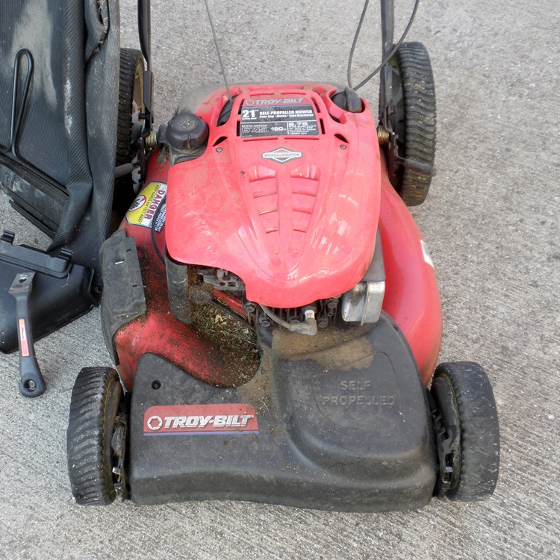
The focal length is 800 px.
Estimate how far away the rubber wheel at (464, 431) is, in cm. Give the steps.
Edge pixels: (461, 361), (470, 501)
Actual span ≈ 21.1 cm
Span in the image = √((470 − 461)² + (501 − 361)²) = 140 px
Distance from the camera = focal length × actual span / span in the image = 800 × 21.1 / 140 = 120.6 cm
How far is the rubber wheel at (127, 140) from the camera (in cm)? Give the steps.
Edge pixels: (132, 48), (126, 208)
Actual span ≈ 30.5 cm
Span in the image = √((132 − 126)² + (208 − 48)²) = 160 px
Distance from the camera = focal length × actual span / span in the image = 800 × 30.5 / 160 = 152.5 cm
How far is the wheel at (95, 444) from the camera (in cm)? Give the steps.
Edge pixels: (97, 366), (89, 505)
Actual span ≈ 20.9 cm
Span in the image = √((97 − 89)² + (505 − 366)²) = 139 px
Distance from the camera = focal length × actual span / span in the image = 800 × 20.9 / 139 = 120.3 cm
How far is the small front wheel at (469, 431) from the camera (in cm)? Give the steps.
Edge pixels: (461, 361), (470, 501)
Actual span ≈ 21.1 cm
Span in the image = √((470 − 461)² + (501 − 361)²) = 140 px
Distance from the camera = focal length × actual span / span in the image = 800 × 21.1 / 140 = 120.6 cm
